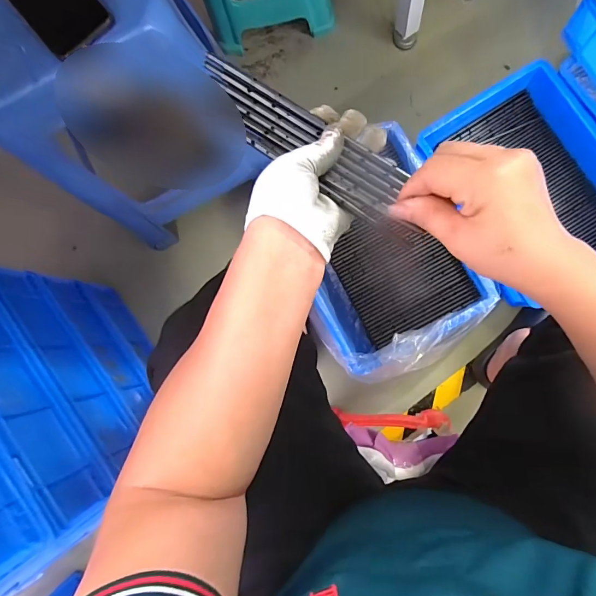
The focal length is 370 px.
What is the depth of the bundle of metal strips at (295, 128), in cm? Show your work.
Edges: (206, 54), (423, 232)
Real size ≈ 23.7 cm
Size in the image = √((423 - 206)² + (232 - 54)²) = 281 px
Distance = focal length × real size / size in the image = 370 × 23.7 / 281 = 31.2 cm
